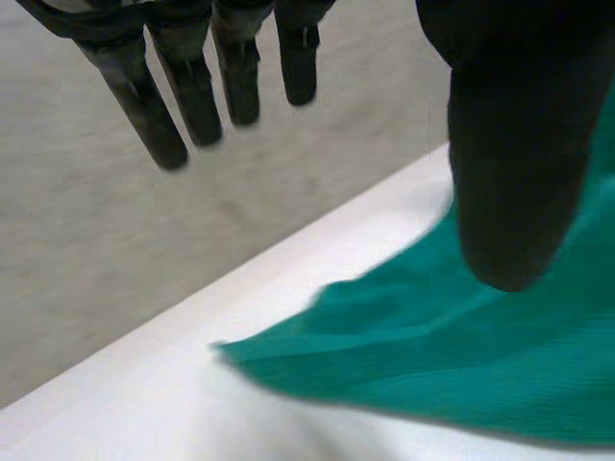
I'm checking: the point at (12, 338) further than 100 cm from the camera? Answer: No
I'm checking: the point at (13, 213) further than 30 cm from the camera? Answer: Yes
I'm checking: the point at (77, 127) further than 40 cm from the camera? Answer: Yes
I'm checking: the point at (216, 259) further than 90 cm from the camera? Answer: No
I'm checking: the point at (170, 428) further than 80 cm from the camera? Answer: No
